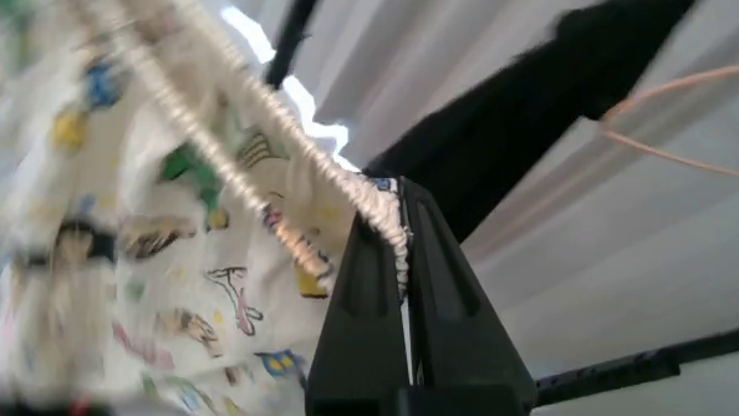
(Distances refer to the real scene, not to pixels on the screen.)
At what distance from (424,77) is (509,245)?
0.48 m

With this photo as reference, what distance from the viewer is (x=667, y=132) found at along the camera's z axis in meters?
0.72

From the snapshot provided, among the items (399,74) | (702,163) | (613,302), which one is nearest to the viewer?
(702,163)

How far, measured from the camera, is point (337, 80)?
1226 millimetres

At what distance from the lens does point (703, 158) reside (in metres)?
0.69

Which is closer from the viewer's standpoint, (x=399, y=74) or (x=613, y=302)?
(x=613, y=302)

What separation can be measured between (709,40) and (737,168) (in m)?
0.21

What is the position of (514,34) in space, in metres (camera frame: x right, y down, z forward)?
(0.307, -0.369, 0.851)

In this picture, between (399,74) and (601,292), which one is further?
(399,74)

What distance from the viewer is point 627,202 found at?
2.584ft

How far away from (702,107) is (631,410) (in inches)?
25.07

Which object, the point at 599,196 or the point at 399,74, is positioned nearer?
the point at 599,196

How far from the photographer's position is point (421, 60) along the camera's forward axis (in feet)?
3.39

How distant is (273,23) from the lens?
1.31 metres

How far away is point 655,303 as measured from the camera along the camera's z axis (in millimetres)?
793

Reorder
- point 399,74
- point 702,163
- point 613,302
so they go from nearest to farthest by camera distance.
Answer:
point 702,163
point 613,302
point 399,74

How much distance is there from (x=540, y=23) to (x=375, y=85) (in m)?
0.48

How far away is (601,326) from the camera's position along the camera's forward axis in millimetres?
875

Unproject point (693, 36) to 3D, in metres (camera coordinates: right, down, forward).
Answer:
(0.529, -0.280, 0.656)

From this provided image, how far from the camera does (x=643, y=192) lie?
0.76 meters

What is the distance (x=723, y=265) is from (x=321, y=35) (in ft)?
3.60

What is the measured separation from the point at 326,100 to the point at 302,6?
2.068ft

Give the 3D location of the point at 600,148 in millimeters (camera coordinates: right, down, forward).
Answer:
(457, -118, 800)
